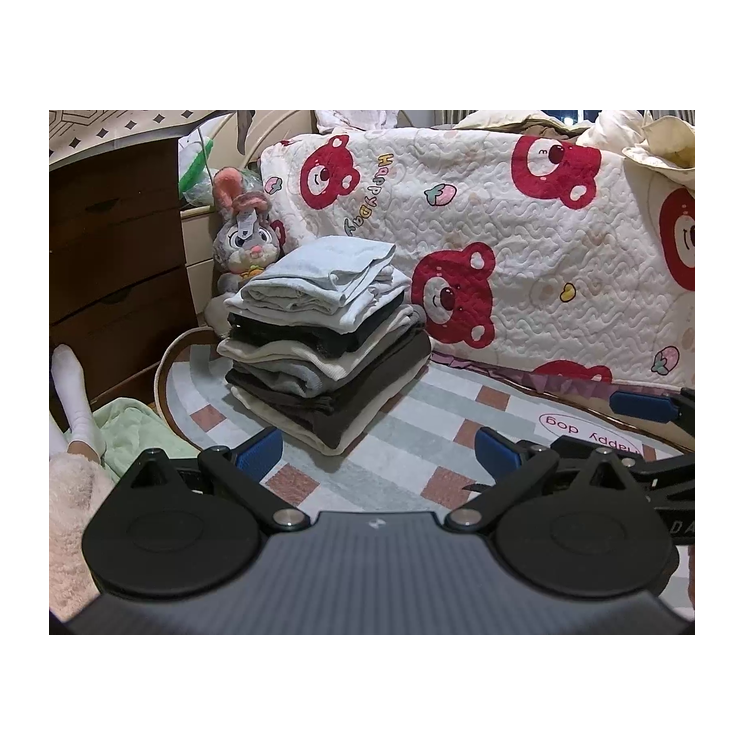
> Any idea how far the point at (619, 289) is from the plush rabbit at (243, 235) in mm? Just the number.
900
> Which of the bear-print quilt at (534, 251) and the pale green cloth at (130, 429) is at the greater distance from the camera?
bear-print quilt
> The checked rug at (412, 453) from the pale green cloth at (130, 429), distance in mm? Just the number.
531
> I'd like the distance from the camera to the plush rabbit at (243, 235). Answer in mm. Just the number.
705
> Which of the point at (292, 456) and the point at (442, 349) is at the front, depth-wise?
point at (292, 456)
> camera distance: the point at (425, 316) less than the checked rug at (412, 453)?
No
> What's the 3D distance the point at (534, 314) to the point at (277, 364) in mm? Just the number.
512
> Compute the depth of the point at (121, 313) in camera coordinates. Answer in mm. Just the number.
433
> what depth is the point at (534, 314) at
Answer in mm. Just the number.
570
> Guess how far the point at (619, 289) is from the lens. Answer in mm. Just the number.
441
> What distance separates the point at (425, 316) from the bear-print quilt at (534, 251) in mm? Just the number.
289
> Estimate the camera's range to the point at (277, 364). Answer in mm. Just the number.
444
